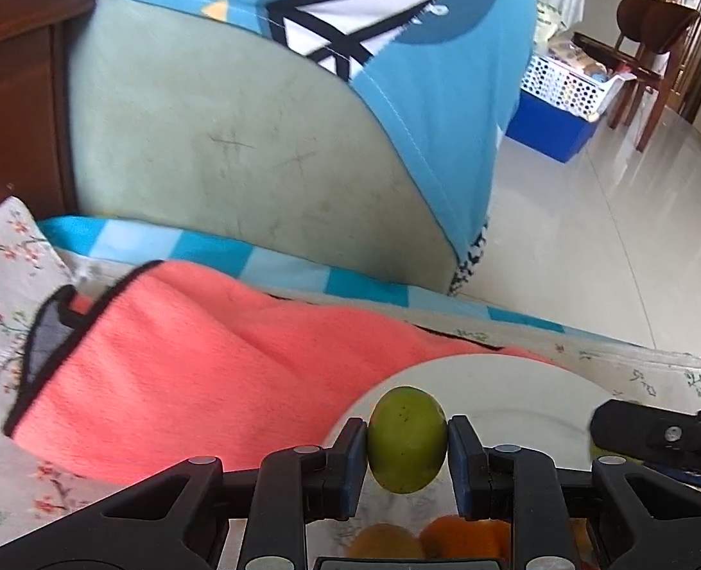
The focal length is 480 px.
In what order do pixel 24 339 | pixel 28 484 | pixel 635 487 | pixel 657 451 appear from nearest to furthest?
pixel 635 487 < pixel 657 451 < pixel 28 484 < pixel 24 339

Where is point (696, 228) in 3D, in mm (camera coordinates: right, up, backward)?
(1263, 233, -1431)

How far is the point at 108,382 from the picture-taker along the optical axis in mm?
184

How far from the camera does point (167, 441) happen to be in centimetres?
18.0

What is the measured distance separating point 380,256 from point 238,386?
157 millimetres

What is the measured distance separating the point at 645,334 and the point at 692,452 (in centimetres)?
92.0

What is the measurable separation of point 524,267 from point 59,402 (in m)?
0.937

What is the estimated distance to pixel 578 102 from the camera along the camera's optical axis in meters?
1.390

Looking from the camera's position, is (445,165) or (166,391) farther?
(445,165)

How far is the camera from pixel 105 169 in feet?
1.100

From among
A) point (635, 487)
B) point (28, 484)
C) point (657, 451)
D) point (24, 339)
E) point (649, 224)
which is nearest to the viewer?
point (635, 487)

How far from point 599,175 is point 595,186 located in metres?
0.139

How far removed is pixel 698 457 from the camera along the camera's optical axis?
0.102m

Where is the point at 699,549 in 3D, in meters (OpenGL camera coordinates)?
(0.051, -0.040, -0.049)

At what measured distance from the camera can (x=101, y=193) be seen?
34.9 cm

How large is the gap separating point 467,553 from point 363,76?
23.9 cm

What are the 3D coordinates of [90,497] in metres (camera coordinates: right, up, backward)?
(-0.114, -0.087, -0.169)

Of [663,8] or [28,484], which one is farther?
[663,8]

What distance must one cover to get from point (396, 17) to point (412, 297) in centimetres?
17.9

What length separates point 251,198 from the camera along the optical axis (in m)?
0.324

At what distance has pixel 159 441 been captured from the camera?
0.587ft

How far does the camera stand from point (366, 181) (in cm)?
29.6
